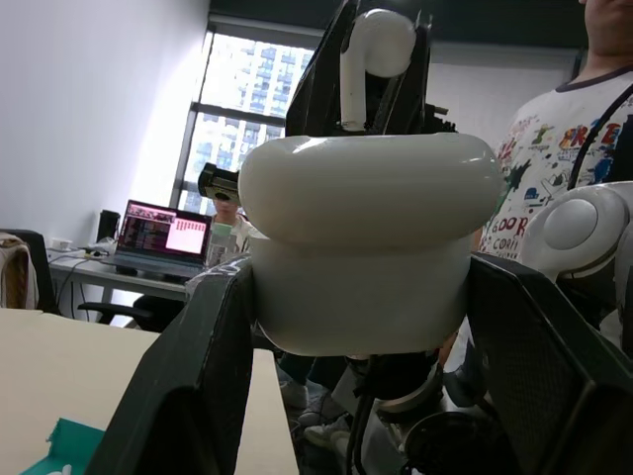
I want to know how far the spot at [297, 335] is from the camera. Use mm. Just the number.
94
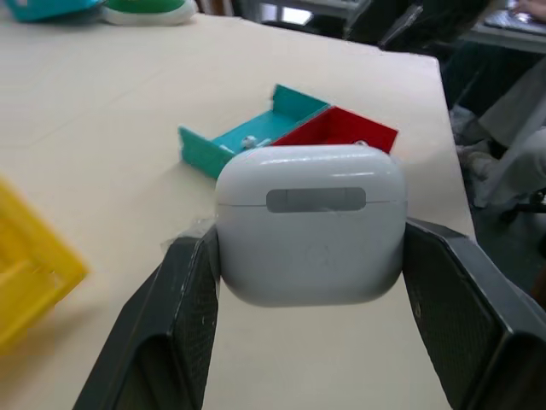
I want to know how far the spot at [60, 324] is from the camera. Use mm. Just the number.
181
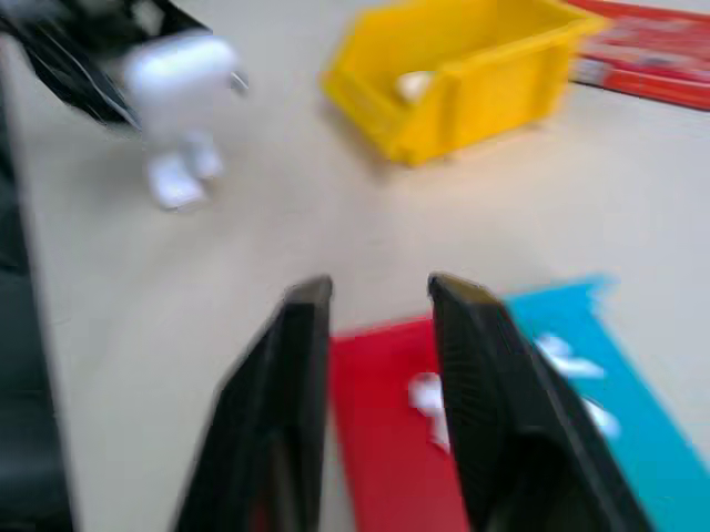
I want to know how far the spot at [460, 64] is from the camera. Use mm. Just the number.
267
